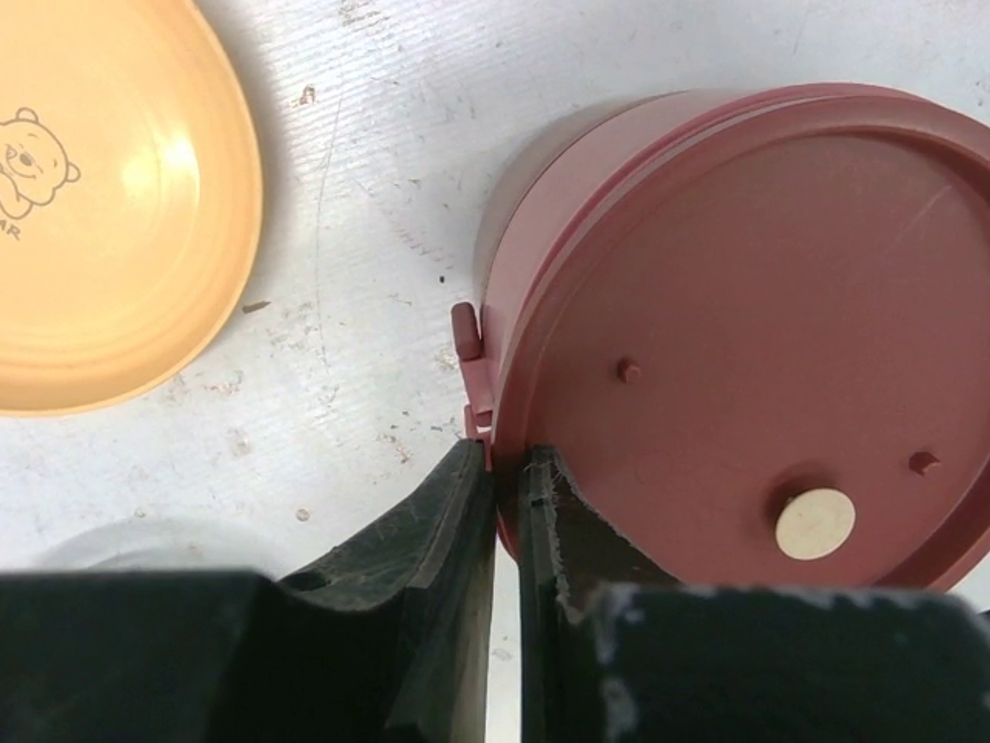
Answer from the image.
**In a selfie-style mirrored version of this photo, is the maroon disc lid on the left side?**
yes

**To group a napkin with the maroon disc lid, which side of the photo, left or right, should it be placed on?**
right

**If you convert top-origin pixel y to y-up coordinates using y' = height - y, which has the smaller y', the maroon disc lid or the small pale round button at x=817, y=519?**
the small pale round button

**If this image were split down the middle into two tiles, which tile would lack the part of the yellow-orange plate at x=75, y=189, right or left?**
right

